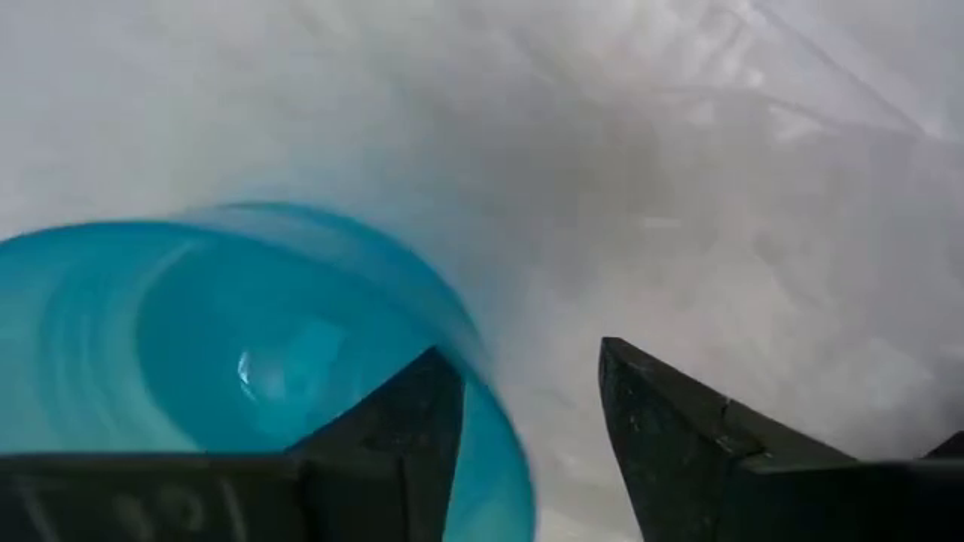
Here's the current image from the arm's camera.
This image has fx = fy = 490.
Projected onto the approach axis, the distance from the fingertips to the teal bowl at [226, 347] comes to 3.1 cm.
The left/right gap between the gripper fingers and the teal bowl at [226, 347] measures 8.7 cm left.
